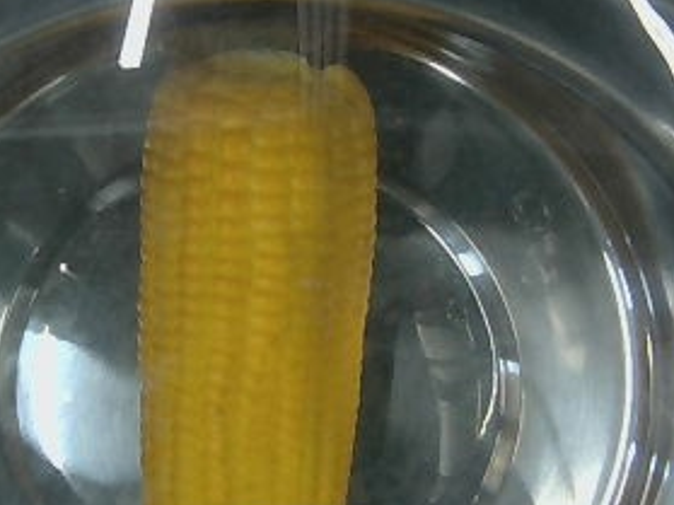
Prompt: depth from camera for point (448,496)
Use inches. Leave out the unit.
Response: 12.0

Prompt: camera to point (293,465) distance pls
Use inches. Leave out the unit.
Response: 9.2

Prompt: I want to know how far point (163,404) is from point (452,407). Use inches. Leave out the unit.
Response: 3.7

Prompt: distance from camera to point (163,404), in inches? Leave out the unit.
Response: 9.3

Prompt: i need the depth for point (312,30)
Use inches. Leave out the unit.
Response: 8.2

Prompt: Give an estimate of the distance between point (312,30) and point (286,269). Use inches. Leave out the unit.
Response: 1.9

